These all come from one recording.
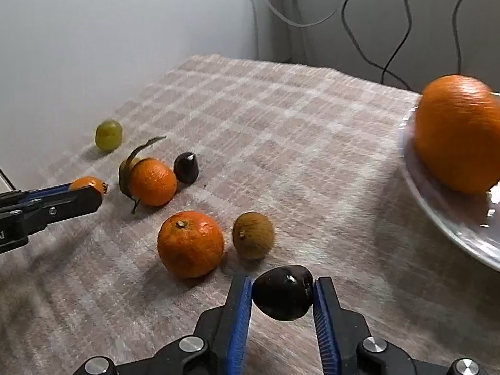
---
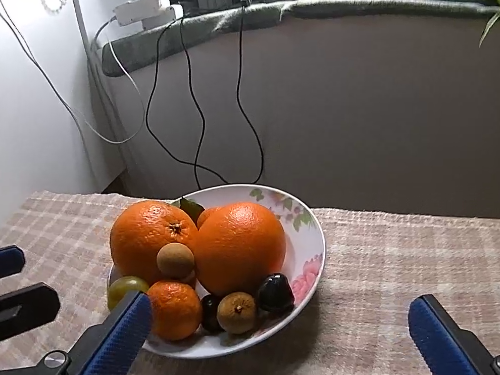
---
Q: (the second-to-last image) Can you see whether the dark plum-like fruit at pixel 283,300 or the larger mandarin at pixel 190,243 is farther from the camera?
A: the larger mandarin
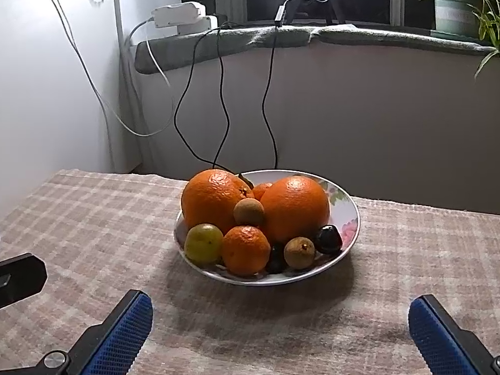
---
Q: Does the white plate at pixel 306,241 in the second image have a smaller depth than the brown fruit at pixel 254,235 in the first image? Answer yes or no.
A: no
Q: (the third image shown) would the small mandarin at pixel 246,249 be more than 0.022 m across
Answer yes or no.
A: yes
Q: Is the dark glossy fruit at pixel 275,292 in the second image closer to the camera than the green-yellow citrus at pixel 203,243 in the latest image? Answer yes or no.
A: yes
